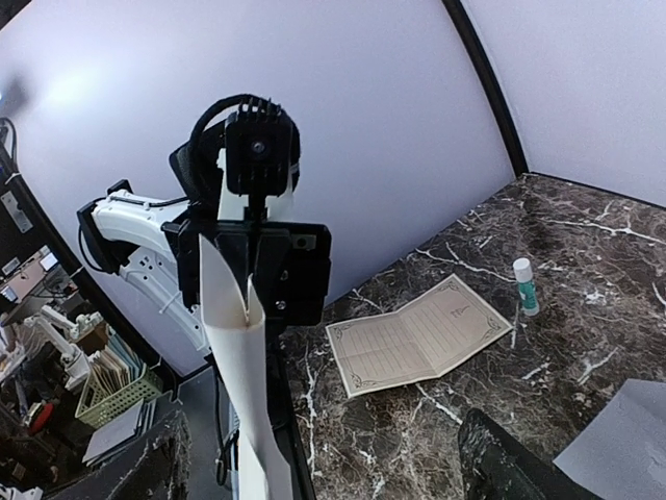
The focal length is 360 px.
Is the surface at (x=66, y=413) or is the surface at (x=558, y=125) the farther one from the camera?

the surface at (x=66, y=413)

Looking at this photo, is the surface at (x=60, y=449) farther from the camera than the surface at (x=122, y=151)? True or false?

true

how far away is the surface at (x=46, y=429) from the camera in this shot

approx. 196.7 cm

